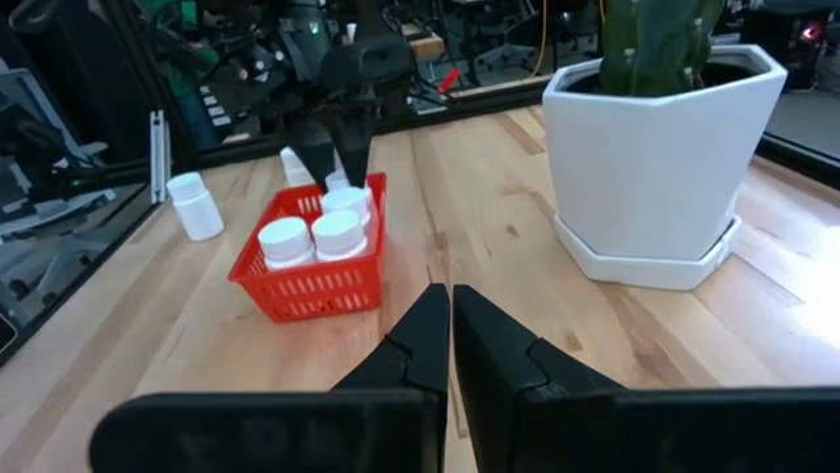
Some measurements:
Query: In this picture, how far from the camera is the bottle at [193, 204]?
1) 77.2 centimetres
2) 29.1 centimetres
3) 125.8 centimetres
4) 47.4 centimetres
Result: 4
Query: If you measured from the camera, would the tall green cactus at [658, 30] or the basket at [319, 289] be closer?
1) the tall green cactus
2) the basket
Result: 1
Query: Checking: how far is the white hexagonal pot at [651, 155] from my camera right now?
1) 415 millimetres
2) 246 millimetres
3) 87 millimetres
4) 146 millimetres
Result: 2
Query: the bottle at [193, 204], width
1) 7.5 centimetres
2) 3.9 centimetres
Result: 2
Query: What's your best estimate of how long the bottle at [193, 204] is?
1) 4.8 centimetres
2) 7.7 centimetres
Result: 2
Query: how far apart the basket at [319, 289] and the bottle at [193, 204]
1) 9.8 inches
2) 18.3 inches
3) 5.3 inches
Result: 1
